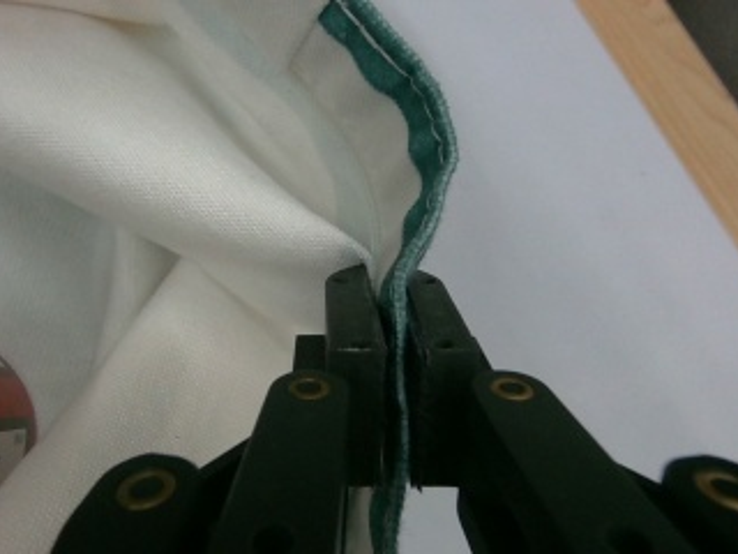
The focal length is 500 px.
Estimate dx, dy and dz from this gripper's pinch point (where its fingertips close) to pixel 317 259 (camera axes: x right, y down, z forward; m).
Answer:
(-0.014, -0.011, 0.012)

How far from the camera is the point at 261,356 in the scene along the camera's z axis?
0.158 meters

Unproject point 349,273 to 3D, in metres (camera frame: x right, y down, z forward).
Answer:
(-0.005, -0.001, 0.110)

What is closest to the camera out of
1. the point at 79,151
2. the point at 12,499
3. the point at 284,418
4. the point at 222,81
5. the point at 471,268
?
the point at 284,418

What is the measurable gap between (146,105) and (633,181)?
20.9cm

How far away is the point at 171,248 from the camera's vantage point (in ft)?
0.460

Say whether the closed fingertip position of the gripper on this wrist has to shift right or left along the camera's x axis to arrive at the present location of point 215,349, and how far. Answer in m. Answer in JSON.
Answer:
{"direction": "left", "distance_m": 0.048}

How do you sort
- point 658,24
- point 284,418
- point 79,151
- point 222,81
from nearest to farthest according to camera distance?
1. point 284,418
2. point 79,151
3. point 222,81
4. point 658,24

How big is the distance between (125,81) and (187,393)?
0.306 ft

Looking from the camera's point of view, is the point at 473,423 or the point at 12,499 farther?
the point at 12,499

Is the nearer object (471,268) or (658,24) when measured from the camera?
(471,268)

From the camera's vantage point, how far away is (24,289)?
0.144 metres

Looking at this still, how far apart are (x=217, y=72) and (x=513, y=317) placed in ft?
0.466

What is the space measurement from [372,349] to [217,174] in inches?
2.82

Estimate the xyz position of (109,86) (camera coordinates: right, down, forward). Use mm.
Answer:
(-73, -54, 136)

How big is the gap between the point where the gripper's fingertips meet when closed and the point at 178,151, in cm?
6.5

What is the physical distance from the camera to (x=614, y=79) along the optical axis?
24.9cm

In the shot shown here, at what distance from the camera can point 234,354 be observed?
15.4 cm

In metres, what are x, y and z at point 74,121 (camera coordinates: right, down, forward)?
(-0.074, -0.039, 0.120)

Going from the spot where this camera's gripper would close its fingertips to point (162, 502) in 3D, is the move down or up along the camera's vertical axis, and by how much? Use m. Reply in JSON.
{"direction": "down", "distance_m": 0.017}

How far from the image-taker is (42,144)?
0.118 m

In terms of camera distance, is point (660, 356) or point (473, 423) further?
point (660, 356)

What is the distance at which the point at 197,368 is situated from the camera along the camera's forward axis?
146 millimetres

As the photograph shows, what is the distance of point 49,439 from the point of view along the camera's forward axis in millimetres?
121

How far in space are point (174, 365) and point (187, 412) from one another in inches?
0.55

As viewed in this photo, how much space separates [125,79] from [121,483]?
0.129 metres

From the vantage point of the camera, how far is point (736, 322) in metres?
0.236
